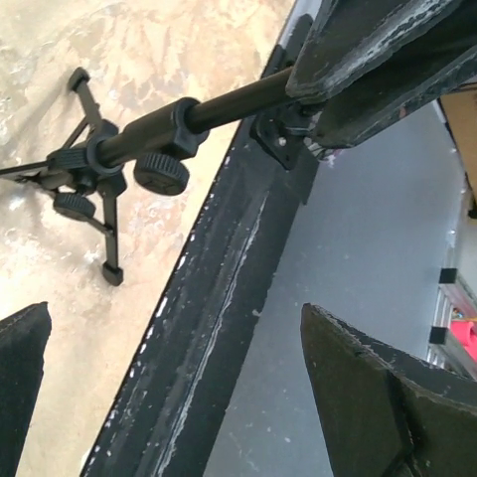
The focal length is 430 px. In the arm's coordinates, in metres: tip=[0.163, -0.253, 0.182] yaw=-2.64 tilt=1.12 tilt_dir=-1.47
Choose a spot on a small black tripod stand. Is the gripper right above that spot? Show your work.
Small black tripod stand: pixel (160, 139)
Spot straight below the gripper: (17, 304)
Error right in the picture ≈ 0.000 m
Error up in the picture ≈ 0.066 m
Picture right, in the arm's axes = (cos(yaw), sin(yaw)) = (cos(-2.64), sin(-2.64)) = (-0.877, -0.481)
Picture up, in the arm's axes = (-sin(yaw), cos(yaw)) = (0.481, -0.877)
Move = error right · picture right + error up · picture up = 0.000 · (-0.877, -0.481) + 0.066 · (0.481, -0.877) = (0.032, -0.058) m
New position = tip + move = (0.163, -0.253) + (0.032, -0.058) = (0.195, -0.311) m
Length of the move = √(0.032² + (-0.058)²) = 0.066 m
Lined up (within 0.02 m)? 0.066 ≥ 0.02, so no
